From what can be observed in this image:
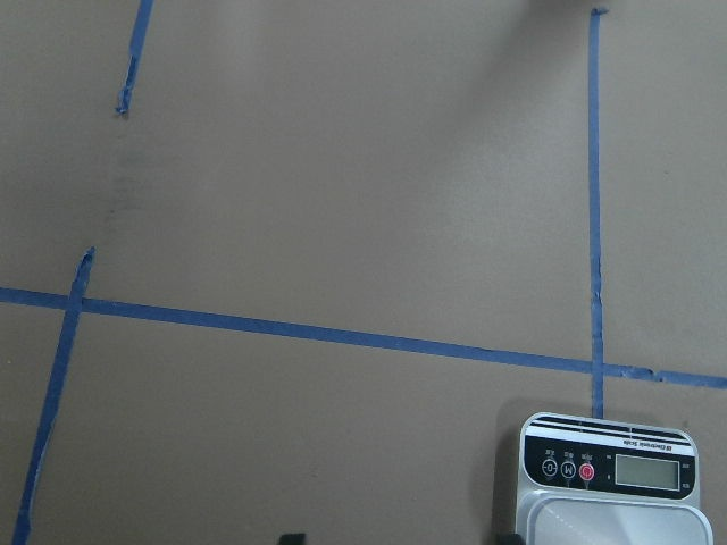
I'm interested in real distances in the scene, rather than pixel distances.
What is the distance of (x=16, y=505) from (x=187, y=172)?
25.3cm

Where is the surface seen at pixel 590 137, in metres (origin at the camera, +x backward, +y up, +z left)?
(-0.476, 0.124, -0.204)

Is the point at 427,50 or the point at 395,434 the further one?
the point at 427,50

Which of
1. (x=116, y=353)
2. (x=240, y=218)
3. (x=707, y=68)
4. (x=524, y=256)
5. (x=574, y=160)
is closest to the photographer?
(x=116, y=353)

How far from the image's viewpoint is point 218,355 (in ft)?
1.242

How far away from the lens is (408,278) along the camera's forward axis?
0.417 m

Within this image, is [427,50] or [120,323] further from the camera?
[427,50]

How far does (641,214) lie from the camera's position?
468 mm

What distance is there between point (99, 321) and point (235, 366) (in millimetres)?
99

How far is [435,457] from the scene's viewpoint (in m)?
0.391

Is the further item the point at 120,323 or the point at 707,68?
the point at 707,68

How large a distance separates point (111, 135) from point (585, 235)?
39.1 centimetres

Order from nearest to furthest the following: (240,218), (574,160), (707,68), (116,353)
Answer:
(116,353) < (240,218) < (574,160) < (707,68)

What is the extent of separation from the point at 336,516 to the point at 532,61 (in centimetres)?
41.8

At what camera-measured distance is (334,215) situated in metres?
0.417

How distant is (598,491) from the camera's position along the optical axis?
0.387 meters

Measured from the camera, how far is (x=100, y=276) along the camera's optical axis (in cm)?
37.6

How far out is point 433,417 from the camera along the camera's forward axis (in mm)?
397

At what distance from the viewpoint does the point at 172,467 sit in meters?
0.357

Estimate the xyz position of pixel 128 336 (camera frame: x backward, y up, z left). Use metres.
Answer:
(-0.371, -0.043, 0.165)

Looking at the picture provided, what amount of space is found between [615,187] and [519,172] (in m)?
0.091

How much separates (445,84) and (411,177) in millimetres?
95

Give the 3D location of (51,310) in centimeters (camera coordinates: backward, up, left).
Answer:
(-36.5, -2.4, 21.6)
